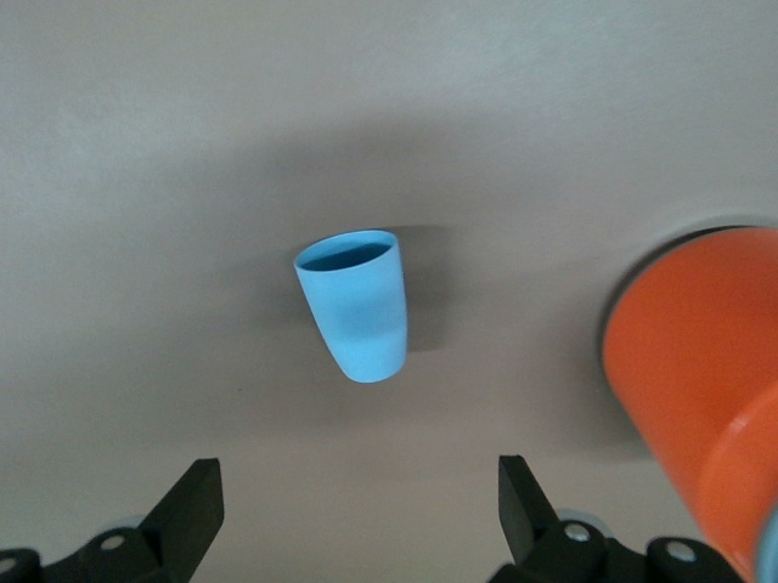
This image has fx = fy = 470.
Q1. will need to grip the light blue cup seen at column 349, row 272, how wide is it
A1. Width-wise, the light blue cup seen at column 349, row 272 comes in at 7.0 centimetres.

Q2. What's the end-to-end length of the light blue cup seen at column 349, row 272?
A2. Along its longest axis, the light blue cup seen at column 349, row 272 measures 12.0 centimetres.

